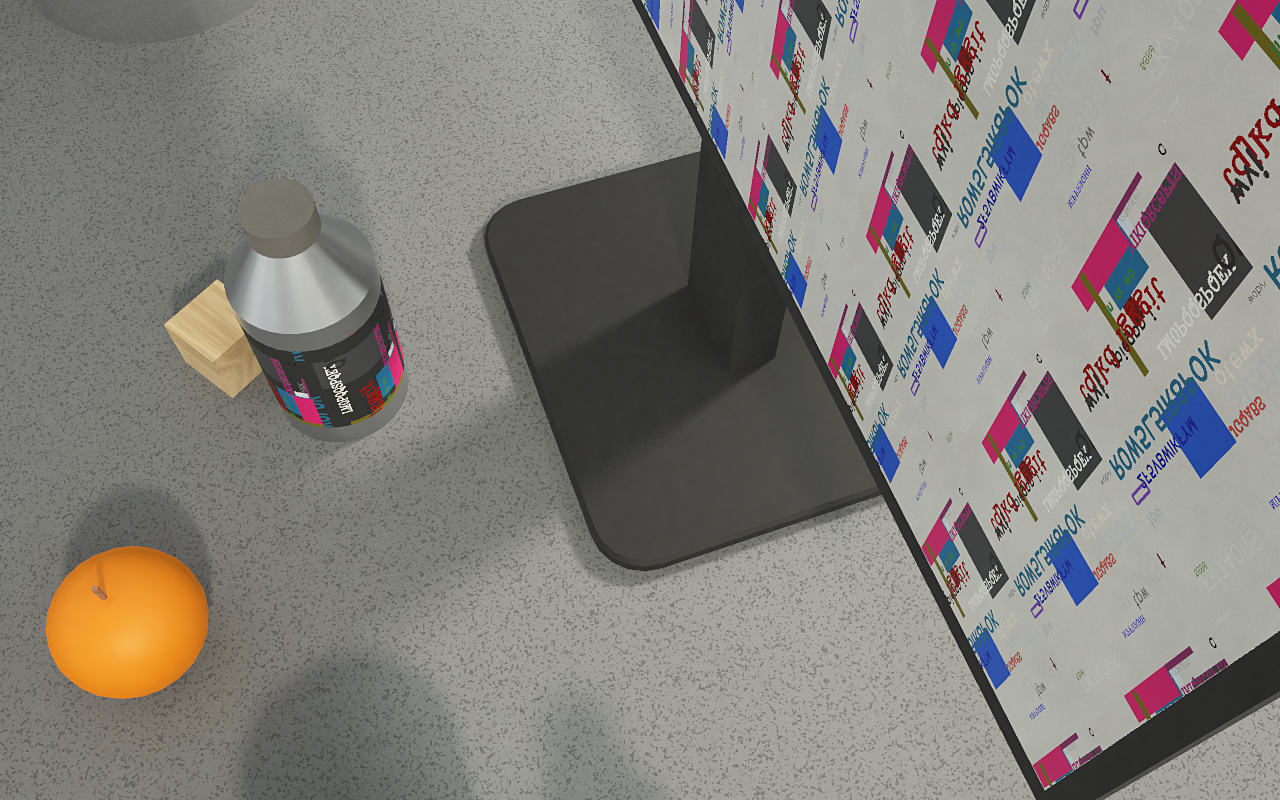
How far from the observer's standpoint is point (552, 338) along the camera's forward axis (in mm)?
600

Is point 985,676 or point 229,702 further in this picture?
point 229,702

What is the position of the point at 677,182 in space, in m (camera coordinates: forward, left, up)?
(0.651, -0.020, 0.117)

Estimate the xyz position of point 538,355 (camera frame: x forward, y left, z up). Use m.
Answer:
(0.595, 0.050, 0.022)

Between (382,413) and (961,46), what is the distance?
1.208 ft

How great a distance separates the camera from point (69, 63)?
2.290 feet

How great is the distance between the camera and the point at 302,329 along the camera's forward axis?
497mm

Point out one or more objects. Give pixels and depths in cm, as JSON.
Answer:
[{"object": "bottle", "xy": [315, 314], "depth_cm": 49.5}]

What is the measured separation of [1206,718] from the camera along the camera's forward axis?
0.263 m

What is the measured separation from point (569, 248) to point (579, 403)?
93 mm

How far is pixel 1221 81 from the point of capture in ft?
0.663

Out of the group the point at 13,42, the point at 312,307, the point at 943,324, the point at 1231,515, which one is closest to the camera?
the point at 1231,515

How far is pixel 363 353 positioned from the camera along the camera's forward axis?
1.738ft

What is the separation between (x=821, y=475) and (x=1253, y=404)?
35.1 centimetres

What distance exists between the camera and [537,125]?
68.2 cm

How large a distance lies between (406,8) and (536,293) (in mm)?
230

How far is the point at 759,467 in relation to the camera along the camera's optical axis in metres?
0.567

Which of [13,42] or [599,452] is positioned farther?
[13,42]
